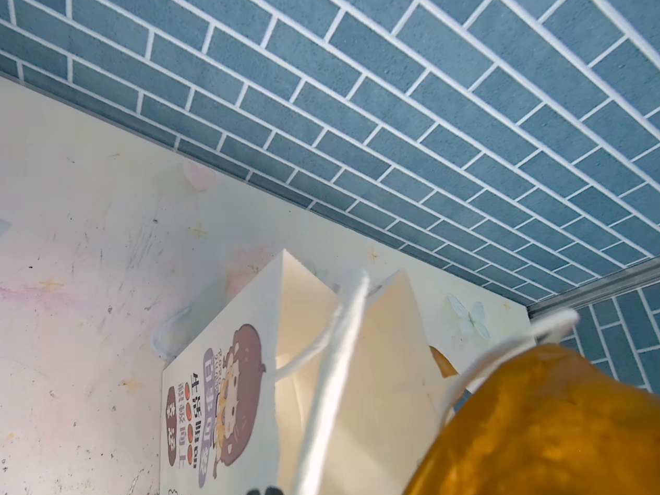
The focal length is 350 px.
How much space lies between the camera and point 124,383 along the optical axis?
0.332m

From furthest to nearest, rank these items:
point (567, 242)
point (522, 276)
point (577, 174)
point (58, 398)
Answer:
1. point (522, 276)
2. point (567, 242)
3. point (577, 174)
4. point (58, 398)

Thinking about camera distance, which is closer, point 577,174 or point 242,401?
point 242,401

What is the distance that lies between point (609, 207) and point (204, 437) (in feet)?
2.473

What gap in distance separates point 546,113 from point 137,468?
643 mm

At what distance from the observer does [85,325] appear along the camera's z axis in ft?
1.105

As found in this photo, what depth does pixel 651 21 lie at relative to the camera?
47.8 cm

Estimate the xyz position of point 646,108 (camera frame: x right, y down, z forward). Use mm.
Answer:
(386, -154, 562)

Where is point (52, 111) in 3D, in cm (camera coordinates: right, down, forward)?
(-37.6, -17.3, 44.2)

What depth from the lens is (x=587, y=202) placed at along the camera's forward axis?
0.696 m

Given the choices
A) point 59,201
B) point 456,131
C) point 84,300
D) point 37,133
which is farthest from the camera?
point 456,131

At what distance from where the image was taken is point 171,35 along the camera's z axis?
431 mm

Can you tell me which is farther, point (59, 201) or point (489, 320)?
point (489, 320)

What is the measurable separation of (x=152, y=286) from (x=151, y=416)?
14.7 centimetres

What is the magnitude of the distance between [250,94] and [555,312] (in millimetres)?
819

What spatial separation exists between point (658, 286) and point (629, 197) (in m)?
0.263

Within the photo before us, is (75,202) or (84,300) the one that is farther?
(75,202)

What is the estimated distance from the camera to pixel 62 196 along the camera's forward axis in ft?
1.289

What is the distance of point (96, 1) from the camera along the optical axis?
0.395 m

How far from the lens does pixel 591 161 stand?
0.625m

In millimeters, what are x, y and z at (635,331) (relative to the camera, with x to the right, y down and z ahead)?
(598, 169, 823)

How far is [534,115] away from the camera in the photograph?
555 millimetres
